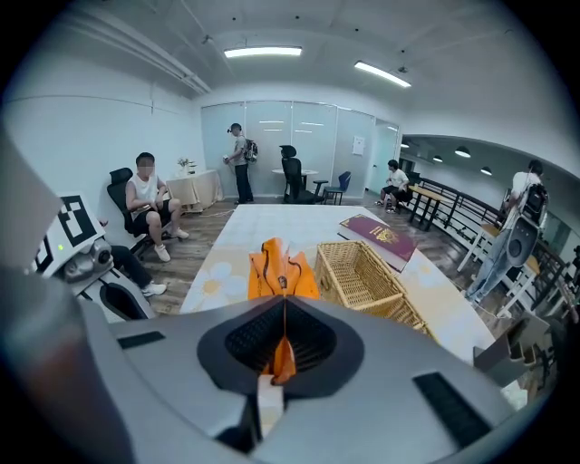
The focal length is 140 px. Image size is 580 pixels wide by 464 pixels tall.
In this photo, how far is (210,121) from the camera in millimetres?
2503

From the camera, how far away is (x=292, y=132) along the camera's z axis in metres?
2.82

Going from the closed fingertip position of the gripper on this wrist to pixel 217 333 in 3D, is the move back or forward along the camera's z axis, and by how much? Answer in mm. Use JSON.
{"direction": "back", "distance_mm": 57}

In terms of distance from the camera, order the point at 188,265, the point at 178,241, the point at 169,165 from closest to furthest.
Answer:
the point at 188,265 → the point at 178,241 → the point at 169,165

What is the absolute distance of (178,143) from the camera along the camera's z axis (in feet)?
6.94

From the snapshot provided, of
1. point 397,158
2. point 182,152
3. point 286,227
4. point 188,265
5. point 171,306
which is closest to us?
point 286,227

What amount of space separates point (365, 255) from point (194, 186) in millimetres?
2838

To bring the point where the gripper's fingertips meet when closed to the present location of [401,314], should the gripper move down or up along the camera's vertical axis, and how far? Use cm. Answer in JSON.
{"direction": "down", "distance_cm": 10.3}

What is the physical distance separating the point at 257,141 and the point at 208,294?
3.45 m

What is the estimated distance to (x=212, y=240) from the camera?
177.4cm

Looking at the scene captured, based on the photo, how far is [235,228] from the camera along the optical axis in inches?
21.48

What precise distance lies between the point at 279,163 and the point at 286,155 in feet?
5.17

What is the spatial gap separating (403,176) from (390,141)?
1.44 metres

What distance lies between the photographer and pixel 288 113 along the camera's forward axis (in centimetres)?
260.5

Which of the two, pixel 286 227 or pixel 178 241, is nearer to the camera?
pixel 286 227

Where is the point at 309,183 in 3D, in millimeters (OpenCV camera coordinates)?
(505, -1149, 3234)

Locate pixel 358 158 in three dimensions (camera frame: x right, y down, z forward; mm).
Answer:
(1845, -1921, 3172)

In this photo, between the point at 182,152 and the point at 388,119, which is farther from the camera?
the point at 388,119

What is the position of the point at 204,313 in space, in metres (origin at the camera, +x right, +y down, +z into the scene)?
(-0.048, 0.047, 0.064)

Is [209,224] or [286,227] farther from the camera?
[209,224]

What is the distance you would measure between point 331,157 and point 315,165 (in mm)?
453

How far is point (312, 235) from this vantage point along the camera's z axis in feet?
1.71

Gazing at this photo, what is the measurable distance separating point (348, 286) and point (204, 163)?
3.97 meters

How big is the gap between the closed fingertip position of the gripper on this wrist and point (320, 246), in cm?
22.9

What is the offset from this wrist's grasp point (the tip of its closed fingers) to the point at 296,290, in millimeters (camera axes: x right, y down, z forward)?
(15, 4, 18)

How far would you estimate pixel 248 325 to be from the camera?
0.07 meters

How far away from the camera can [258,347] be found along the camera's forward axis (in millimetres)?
72
